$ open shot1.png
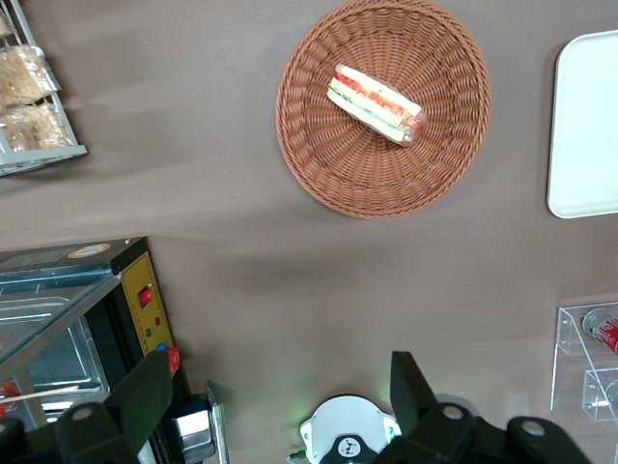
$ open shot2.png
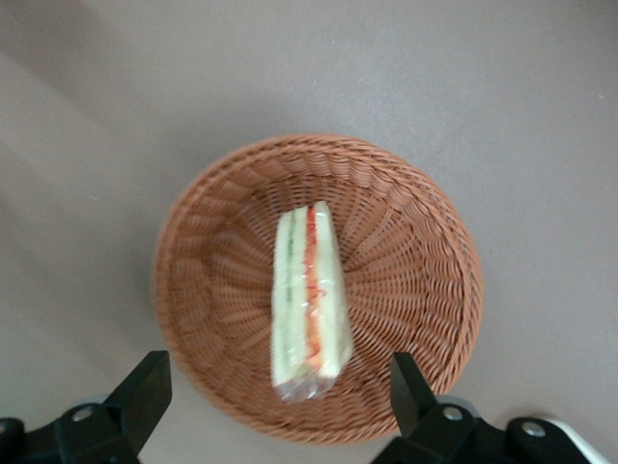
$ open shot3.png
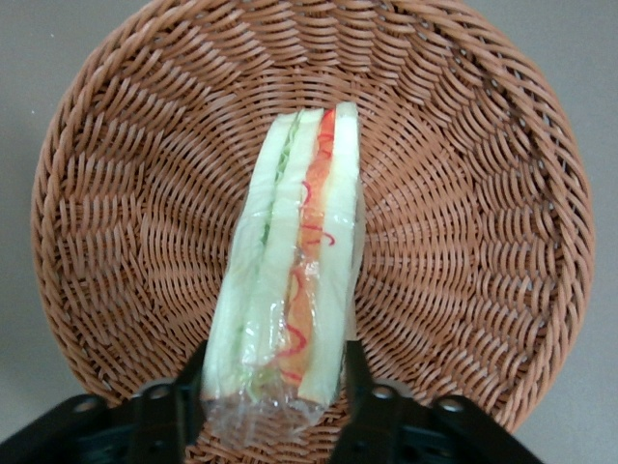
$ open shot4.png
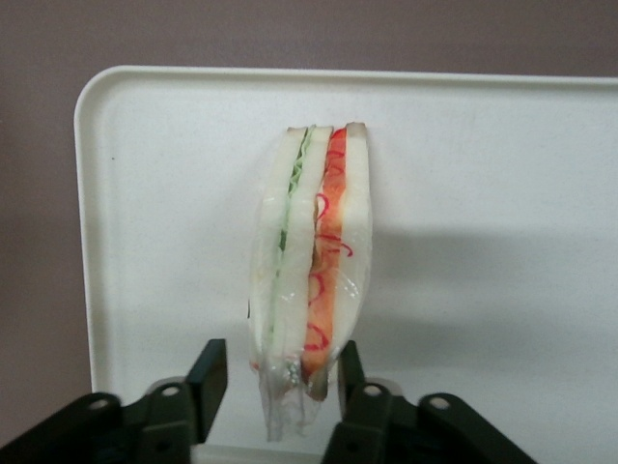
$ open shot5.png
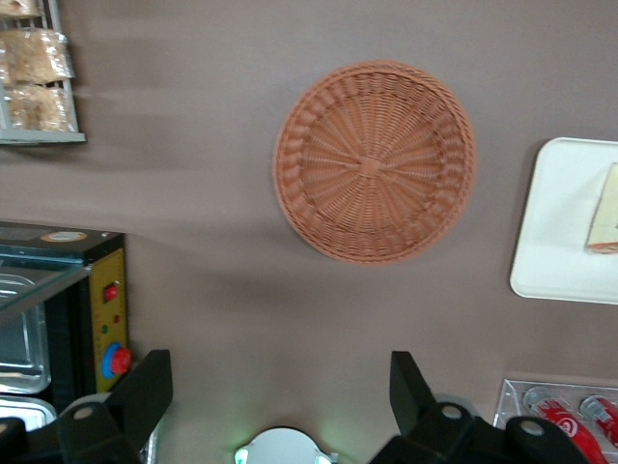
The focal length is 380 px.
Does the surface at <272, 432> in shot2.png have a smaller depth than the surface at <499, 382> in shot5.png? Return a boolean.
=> true
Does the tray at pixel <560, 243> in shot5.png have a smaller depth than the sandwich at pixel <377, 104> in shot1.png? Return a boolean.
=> false
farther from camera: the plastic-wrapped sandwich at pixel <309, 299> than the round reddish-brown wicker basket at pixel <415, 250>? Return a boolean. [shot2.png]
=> false
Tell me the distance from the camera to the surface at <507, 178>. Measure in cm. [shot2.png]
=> 33.7 centimeters
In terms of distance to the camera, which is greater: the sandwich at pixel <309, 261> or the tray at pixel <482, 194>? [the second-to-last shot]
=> the tray
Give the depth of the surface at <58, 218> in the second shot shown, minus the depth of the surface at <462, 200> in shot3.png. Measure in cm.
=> 17.6 centimeters
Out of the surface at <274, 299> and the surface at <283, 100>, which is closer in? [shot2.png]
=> the surface at <274, 299>
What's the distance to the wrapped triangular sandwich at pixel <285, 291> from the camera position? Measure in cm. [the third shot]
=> 13.8 centimeters
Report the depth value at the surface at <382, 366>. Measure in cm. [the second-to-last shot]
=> 24.3 centimeters
